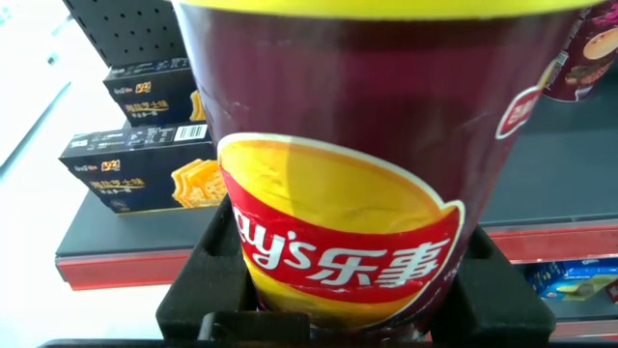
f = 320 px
Q1. Please give distance of point [214, 231] from the held can at [337, 145]. Use inches.
A1. About 2.3 inches.

Q2. I'm wondering how far point [550, 182] is from point [571, 130]. Use inches.
A2. About 3.9 inches.

Q3. Point [574, 139]: how much farther than the held can at [337, 145] (inches)?
A3. About 13.7 inches.

